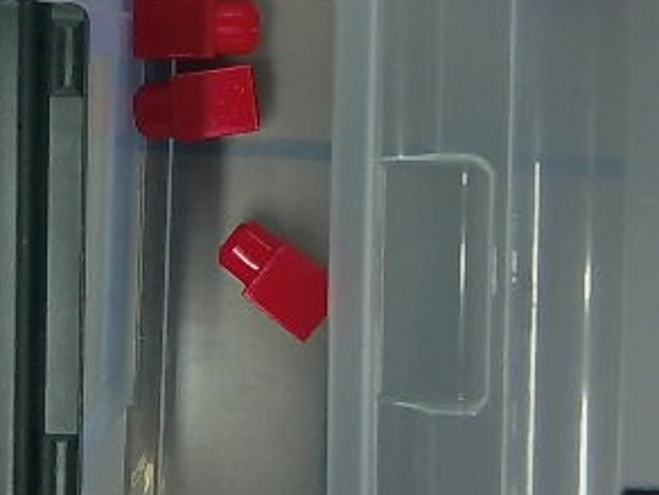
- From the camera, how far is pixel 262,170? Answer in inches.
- 20.0 in
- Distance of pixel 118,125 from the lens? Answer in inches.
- 17.8 in
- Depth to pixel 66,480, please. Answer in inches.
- 13.9 in
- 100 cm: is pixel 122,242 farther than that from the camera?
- no
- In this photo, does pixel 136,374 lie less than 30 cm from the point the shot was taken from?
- no
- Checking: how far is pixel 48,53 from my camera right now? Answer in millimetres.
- 328 mm
